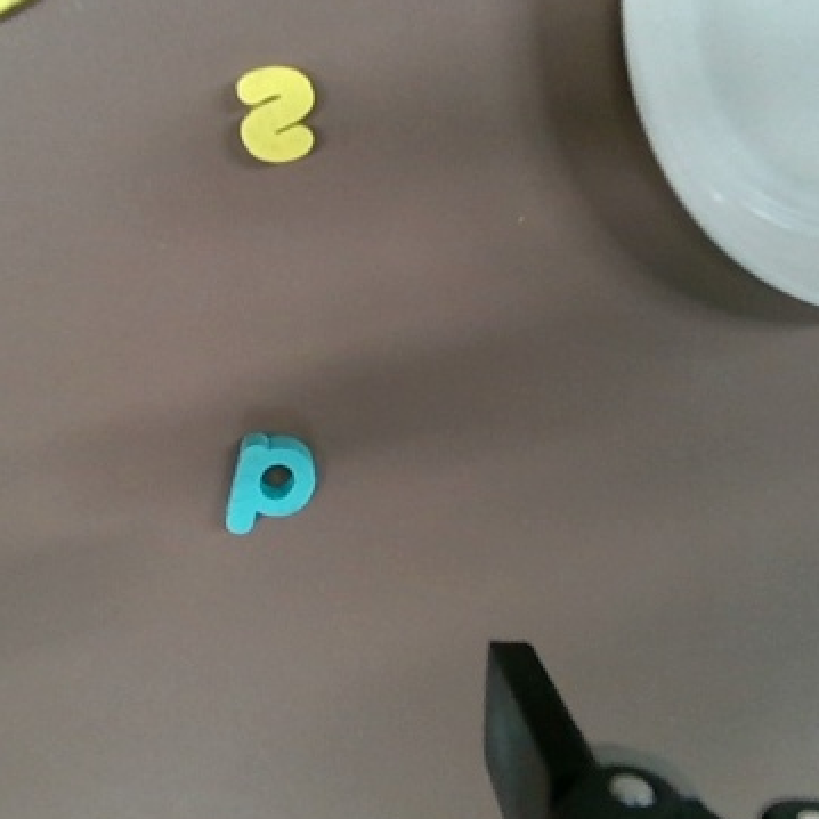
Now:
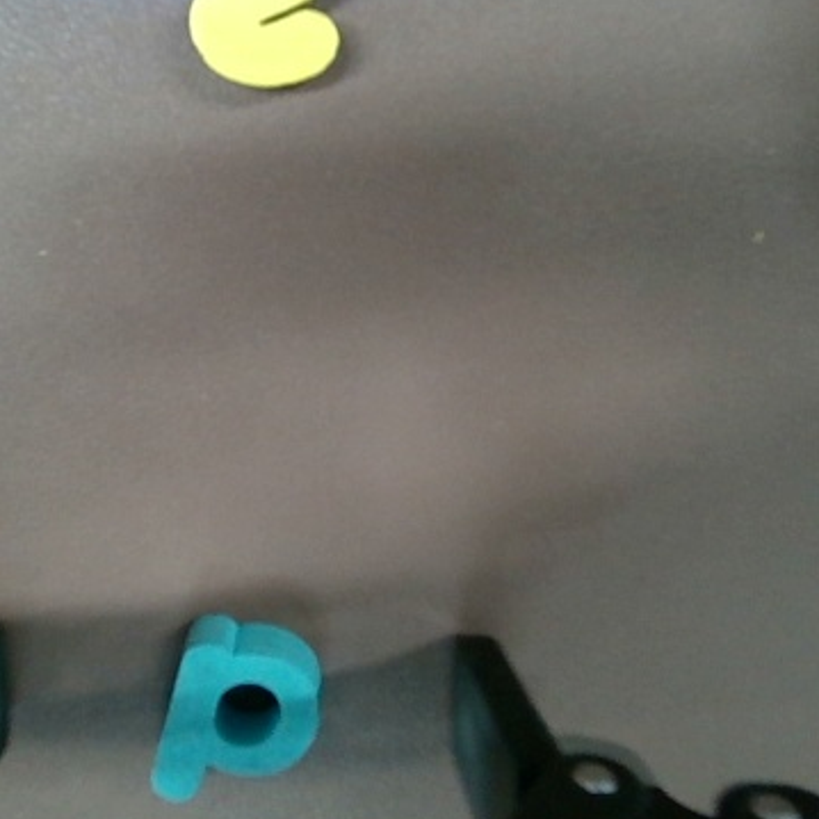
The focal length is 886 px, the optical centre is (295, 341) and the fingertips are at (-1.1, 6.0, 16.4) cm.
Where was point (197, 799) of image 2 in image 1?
[253, 531]
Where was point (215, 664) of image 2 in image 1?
[259, 456]
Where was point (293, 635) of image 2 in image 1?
[297, 440]
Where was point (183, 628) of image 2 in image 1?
[236, 442]
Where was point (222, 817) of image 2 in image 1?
[263, 545]
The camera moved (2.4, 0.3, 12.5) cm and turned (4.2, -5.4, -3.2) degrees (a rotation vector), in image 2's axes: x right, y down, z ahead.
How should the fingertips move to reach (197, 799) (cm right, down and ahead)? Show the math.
In image 1: (253, 531)
Lens distortion: small
Without the rotation = (253, 531) rotated by (-4.2, 5.4, 3.2) degrees = (324, 600)
Disparity in y = 600 − 799 = -199 px
Pixels from centre = 600 − 341 = 259 px
Depth = (focal length × move down − pixels from centre × move ahead) ÷ disparity = (886 × 0.3 − 259 × 12.5) ÷ (-199) = (265.8 − 3237.5) ÷ (-199) = -2971.7 ÷ (-199) = 14.9 cm
Right of the camera = (x − centre x) × depth ÷ focal length = (197 − 295) × 14.9 ÷ 886 = -1.6 cm
Down from the camera = (y − centre y) × depth ÷ focal length = (799 − 341) × 14.9 ÷ 886 = 7.7 cm
From the fingertips = (right, down, depth) − fingertips = (-1.6, 7.7, 14.9) − (-1.1, 6.0, 16.4) = (-0.5, 1.7, -1.5) cm
If I closed now, would that point be between the fingertips? maybe
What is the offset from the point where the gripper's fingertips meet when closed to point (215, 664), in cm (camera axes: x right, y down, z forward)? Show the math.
In image 1: (259, 456)
Lens distortion: small
Without the rotation = (259, 456) rotated by (-4.2, 5.4, 3.2) degrees = (334, 523)
Disparity in y = 523 − 664 = -141 px
Pixels from centre = 523 − 341 = 182 px
Depth = (focal length × move down − pixels from centre × move ahead) ÷ disparity = (886 × 0.3 − 182 × 12.5) ÷ (-141) = (265.8 − 2275) ÷ (-141) = -2009.2 ÷ (-141) = 14.2 cm
Right of the camera = (x − centre x) × depth ÷ focal length = (215 − 295) × 14.2 ÷ 886 = -1.3 cm
Down from the camera = (y − centre y) × depth ÷ focal length = (664 − 341) × 14.2 ÷ 886 = 5.2 cm
From the fingertips = (right, down, depth) − fingertips = (-1.3, 5.2, 14.2) − (-1.1, 6.0, 16.4) = (-0.2, -0.8, -2.2) cm
If I closed now, would that point be between the fingertips? yes
